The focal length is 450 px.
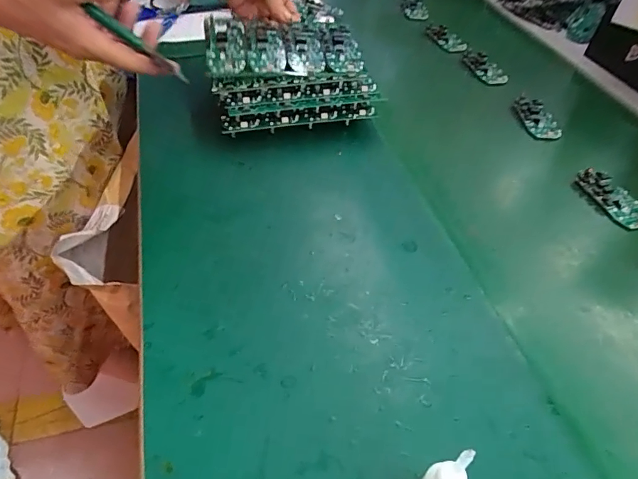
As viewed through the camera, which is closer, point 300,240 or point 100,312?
point 300,240

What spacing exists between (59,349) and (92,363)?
4.75 inches

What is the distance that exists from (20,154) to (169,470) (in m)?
0.43

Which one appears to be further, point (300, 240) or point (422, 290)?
point (300, 240)

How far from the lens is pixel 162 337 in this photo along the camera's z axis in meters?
0.37

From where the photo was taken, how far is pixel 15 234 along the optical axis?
0.60 meters

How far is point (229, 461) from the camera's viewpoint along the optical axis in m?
0.31

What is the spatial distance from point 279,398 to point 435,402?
119 mm

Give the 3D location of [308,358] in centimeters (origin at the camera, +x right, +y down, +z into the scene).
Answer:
(-0.8, 9.6, 36.1)

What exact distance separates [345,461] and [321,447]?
0.063 feet

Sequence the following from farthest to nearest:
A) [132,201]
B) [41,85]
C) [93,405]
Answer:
[93,405] → [132,201] → [41,85]

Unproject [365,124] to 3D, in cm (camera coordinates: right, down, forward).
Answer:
(5.9, -14.4, 56.8)

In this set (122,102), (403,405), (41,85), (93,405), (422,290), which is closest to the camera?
(403,405)

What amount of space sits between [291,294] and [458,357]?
15.2cm

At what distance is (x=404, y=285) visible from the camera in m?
0.41

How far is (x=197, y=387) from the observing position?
1.126ft

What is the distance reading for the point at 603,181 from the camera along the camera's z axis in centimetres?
52.1

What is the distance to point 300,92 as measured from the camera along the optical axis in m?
0.55

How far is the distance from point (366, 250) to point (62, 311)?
0.57 metres

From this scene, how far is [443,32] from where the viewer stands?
0.81 m

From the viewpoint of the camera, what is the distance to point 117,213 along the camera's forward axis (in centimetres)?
62.9

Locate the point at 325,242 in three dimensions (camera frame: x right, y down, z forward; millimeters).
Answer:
(6, 3, 449)

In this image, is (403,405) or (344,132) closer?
(403,405)
